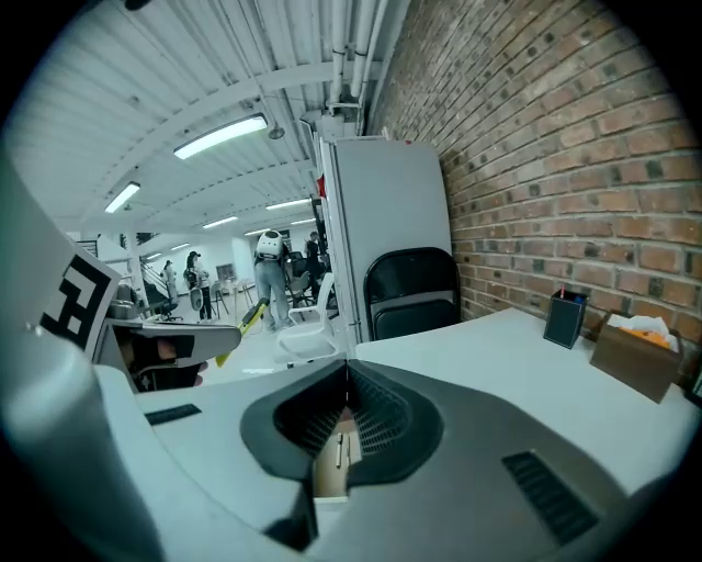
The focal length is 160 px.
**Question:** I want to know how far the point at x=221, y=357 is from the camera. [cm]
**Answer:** 13.7 centimetres

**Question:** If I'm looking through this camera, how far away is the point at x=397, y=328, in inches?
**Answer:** 26.5 inches

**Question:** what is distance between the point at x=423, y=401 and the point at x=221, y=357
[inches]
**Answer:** 7.4 inches

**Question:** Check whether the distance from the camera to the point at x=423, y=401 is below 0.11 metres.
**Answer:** yes

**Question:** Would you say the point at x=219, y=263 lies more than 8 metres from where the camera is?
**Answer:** no

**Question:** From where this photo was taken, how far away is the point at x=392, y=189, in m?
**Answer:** 0.635 metres

